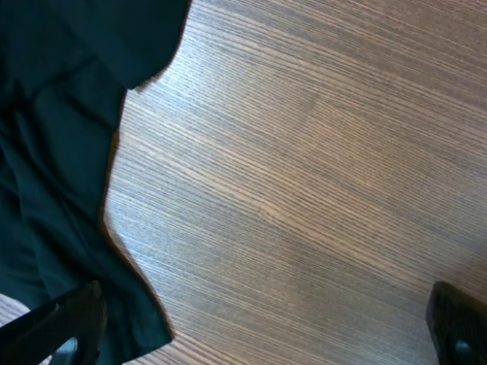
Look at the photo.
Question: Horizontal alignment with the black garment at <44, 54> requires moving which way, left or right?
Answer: left

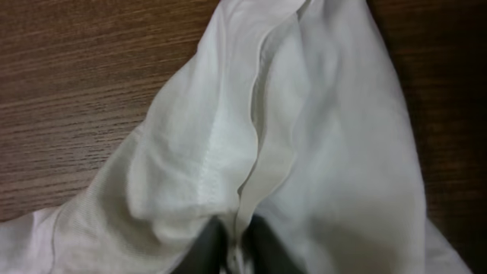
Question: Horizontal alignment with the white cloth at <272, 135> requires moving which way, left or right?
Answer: right

